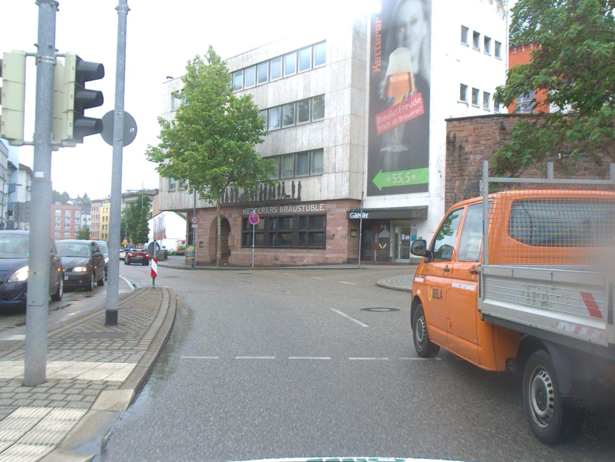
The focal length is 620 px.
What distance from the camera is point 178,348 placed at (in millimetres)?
8960

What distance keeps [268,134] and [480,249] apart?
35.8m

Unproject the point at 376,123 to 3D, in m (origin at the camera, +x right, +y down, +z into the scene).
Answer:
(4.21, -6.22, 37.75)

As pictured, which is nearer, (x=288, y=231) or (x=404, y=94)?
(x=404, y=94)

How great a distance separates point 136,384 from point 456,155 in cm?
2860

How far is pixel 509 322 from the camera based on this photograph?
509cm

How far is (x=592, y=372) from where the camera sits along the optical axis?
3.91 meters

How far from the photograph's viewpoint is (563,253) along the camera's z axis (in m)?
5.33

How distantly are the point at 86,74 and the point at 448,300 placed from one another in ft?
14.5

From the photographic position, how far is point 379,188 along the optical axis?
37279 mm

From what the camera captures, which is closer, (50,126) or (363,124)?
(50,126)

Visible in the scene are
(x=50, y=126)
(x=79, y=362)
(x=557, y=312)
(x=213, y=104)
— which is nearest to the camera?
(x=557, y=312)

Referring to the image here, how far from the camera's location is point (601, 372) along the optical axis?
151 inches

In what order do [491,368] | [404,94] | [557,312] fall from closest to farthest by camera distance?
[557,312]
[491,368]
[404,94]

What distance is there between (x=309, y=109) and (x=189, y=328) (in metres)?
31.1

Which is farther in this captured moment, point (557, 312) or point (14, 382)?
point (14, 382)

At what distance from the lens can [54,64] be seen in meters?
6.17

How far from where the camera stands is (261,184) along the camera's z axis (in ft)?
145

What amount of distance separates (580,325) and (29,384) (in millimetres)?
5182

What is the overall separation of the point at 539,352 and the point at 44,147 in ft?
16.3

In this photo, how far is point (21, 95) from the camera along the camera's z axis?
6120 millimetres

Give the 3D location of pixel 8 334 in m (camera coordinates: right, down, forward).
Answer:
(-5.03, 1.66, 10.58)

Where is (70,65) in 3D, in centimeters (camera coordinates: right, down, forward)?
(-232, -155, 614)
